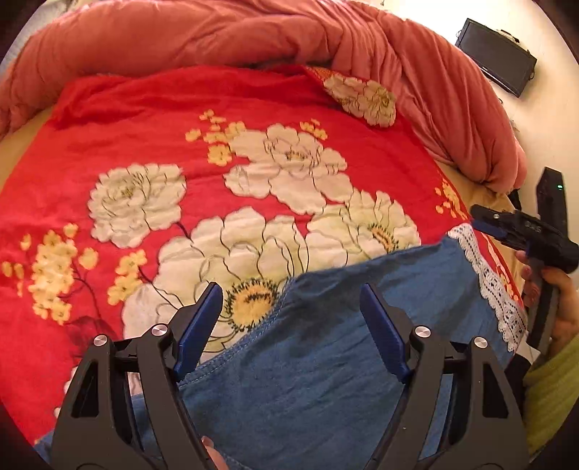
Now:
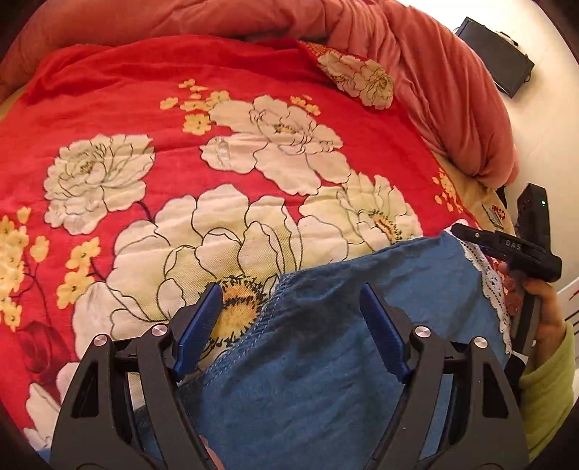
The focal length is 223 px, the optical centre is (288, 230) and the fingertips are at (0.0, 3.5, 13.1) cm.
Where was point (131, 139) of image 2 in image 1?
[164, 169]
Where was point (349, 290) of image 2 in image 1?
[344, 289]
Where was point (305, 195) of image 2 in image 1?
[312, 214]
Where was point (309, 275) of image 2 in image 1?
[311, 277]
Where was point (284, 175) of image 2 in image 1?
[294, 198]
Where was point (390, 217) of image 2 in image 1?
[388, 229]
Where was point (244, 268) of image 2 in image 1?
[262, 273]
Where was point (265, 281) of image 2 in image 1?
[279, 282]
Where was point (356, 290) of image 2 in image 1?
[354, 291]
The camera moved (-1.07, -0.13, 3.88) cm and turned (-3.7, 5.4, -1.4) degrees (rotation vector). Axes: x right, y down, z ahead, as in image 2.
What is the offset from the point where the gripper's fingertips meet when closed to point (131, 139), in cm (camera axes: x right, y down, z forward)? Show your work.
In image 1: (164, 169)
Lens distortion: too large to triangulate
Estimated depth ≈ 15.1 cm
Right of the camera ≈ -14.1 cm
Down from the camera ≈ -8.2 cm
Offset = (right, down, depth) - fingertips = (-14.1, -8.2, 15.1) - (0.0, 3.5, 13.1) = (-14.1, -11.7, 2.0) cm
Between the fingers? no
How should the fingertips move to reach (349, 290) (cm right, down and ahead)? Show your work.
In image 1: (344, 289)
Lens distortion: small
Without the rotation = (344, 289) rotated by (3.7, -5.4, 1.4) degrees = (320, 274)
Parallax in x = 320 - 349 = -29 px
Pixels from centre = 320 - 288 = 32 px
Depth = (focal length · move right - pixels from centre · move ahead) / parallax = (223 · (-1.07) - 32 · 3.88) / (-29) = (-238.61 - 124.16) / (-29) = -362.77 / (-29) = 12.5 cm
Right of the camera ≈ 3.6 cm
Down from the camera ≈ 3.5 cm
Offset = (right, down, depth) - fingertips = (3.6, 3.5, 12.5) - (0.0, 3.5, 13.1) = (3.6, 0.0, -0.6) cm
Between the fingers? maybe
